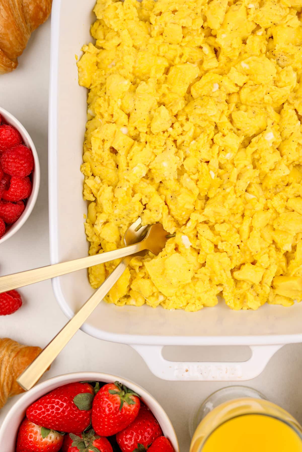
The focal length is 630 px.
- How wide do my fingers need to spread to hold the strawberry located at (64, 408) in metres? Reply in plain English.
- A gripper closing on the strawberry located at (64, 408) needs an opening of about 0.04 metres.
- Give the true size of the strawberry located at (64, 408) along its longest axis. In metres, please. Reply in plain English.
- At its longest, the strawberry located at (64, 408) measures roughly 0.05 metres.
